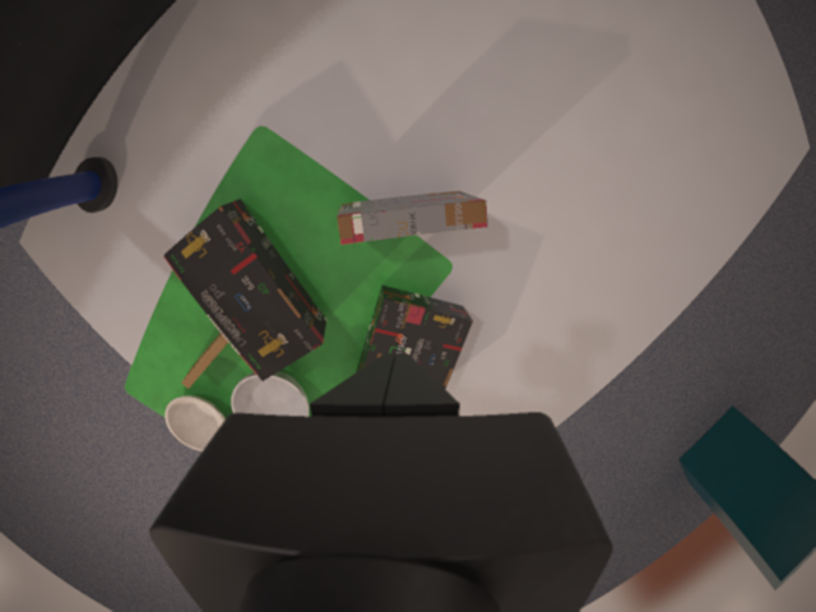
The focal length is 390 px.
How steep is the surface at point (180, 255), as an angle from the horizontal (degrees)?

0°.

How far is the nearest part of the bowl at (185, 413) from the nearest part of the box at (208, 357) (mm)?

37 millimeters.

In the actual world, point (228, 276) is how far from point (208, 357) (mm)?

148 millimeters.

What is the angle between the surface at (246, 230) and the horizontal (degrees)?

89°.

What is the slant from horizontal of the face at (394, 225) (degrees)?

0°.

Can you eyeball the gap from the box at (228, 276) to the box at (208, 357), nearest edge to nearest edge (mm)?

7 millimeters.

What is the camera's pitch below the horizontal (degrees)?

67°.

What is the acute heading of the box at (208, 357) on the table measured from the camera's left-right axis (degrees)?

42°.

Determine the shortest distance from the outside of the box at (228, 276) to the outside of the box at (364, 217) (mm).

104 millimeters.

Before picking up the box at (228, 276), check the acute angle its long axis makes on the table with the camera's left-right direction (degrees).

59°.

